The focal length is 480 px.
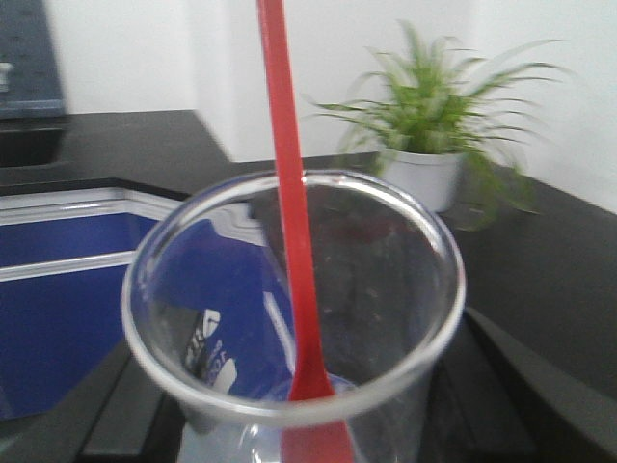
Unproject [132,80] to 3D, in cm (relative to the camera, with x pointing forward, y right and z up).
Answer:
(168.4, -61.6, 47.5)

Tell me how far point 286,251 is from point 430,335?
0.033m

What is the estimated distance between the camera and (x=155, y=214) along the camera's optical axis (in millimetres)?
1121

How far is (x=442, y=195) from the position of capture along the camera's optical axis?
978 millimetres

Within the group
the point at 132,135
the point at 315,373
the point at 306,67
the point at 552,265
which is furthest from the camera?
the point at 132,135

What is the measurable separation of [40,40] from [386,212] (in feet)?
5.661

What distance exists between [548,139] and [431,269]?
116.1cm

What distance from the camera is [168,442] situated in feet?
0.268

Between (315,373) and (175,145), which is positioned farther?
(175,145)

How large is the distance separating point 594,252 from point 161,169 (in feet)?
3.075

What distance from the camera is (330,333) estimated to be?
0.131 meters

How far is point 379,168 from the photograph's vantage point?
3.179 ft

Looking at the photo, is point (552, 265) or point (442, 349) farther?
point (552, 265)

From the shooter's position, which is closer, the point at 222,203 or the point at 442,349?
the point at 442,349

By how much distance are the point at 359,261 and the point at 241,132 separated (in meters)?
1.196

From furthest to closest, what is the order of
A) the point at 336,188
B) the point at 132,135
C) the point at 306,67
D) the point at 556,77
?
the point at 132,135 > the point at 306,67 > the point at 556,77 > the point at 336,188

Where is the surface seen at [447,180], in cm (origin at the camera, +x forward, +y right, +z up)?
(96.9, 28.3, 7.1)

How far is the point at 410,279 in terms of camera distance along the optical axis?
0.368ft

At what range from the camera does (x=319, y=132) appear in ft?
4.413

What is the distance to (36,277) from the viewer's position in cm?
113.7

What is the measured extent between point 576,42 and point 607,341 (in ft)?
2.267

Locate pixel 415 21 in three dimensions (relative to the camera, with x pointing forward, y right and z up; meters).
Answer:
(1.305, 0.293, 0.528)

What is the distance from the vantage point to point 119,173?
3.722 feet
